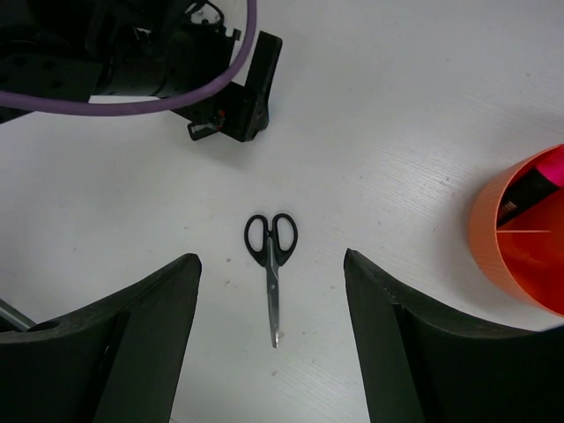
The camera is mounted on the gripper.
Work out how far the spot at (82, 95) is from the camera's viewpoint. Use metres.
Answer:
Roughly 0.215 m from the viewpoint.
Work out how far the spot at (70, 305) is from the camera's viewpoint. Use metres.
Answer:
Roughly 0.464 m from the viewpoint.
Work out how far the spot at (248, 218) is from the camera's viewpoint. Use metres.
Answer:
Roughly 0.427 m from the viewpoint.
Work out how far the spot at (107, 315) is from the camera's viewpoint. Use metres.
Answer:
Roughly 0.081 m from the viewpoint.
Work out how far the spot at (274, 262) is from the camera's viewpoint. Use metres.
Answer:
Roughly 0.414 m from the viewpoint.
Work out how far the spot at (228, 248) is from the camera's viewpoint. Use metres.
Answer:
Roughly 0.429 m from the viewpoint.
